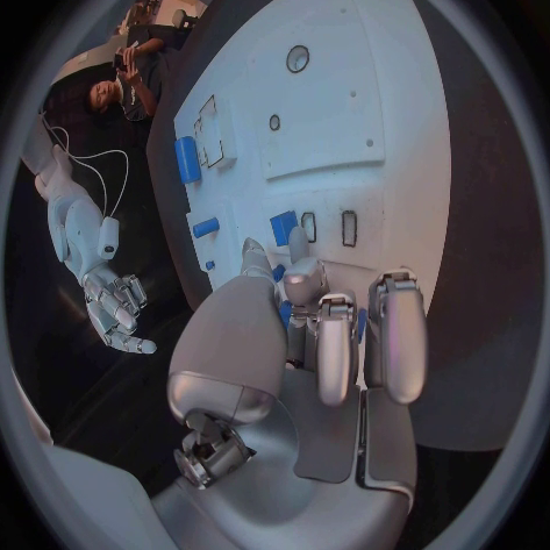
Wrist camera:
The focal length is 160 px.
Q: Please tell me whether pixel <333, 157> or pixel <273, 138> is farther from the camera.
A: Pixel <273, 138>.
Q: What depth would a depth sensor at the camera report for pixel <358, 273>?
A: About 13.8cm.
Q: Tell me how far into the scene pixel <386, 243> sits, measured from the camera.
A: About 11.0cm.
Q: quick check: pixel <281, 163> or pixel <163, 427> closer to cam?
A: Pixel <281, 163>.
